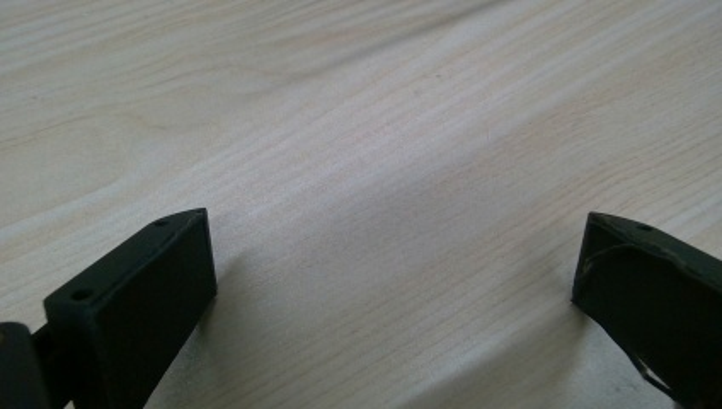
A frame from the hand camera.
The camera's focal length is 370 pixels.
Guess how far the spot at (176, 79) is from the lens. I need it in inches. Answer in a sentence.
In camera coordinates, the spot at (176, 79) has a depth of 5.0 in.
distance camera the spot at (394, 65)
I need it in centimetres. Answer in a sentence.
From where the picture was taken, the spot at (394, 65) is about 13.0 cm away.
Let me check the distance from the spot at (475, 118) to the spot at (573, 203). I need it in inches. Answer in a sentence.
Measured point to point, the spot at (475, 118) and the spot at (573, 203) are 1.6 in apart.
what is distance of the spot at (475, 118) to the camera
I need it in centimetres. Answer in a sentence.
From the viewpoint of this photo, the spot at (475, 118) is 12.1 cm away.
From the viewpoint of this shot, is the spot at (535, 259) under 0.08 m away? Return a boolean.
False
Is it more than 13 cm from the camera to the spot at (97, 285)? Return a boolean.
False
